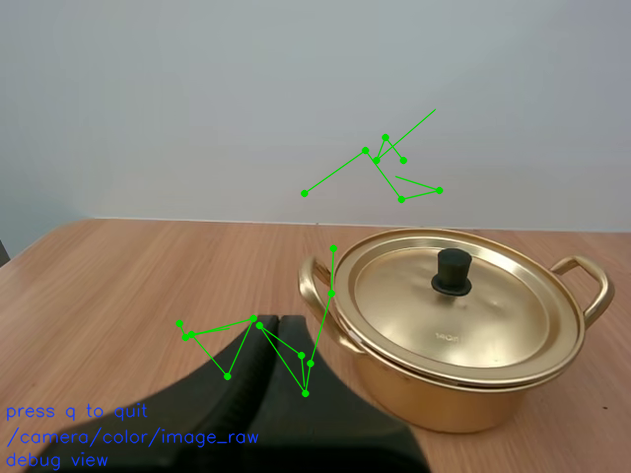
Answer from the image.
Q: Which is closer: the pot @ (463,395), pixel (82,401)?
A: The pot @ (463,395) is nearer.
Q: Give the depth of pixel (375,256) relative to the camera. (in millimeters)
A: The depth is 319 millimeters.
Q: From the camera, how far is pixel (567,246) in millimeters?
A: It's about 473 millimeters away.
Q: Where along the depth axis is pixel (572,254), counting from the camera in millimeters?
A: 456 millimeters from the camera.
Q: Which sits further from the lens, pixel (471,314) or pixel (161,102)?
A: Pixel (161,102) lies farther out.
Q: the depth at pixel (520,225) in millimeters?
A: Roughly 505 millimeters from the viewpoint.
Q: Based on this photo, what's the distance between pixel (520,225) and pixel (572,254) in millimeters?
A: ~72 millimeters
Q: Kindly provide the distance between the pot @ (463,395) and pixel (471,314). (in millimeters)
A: ~54 millimeters
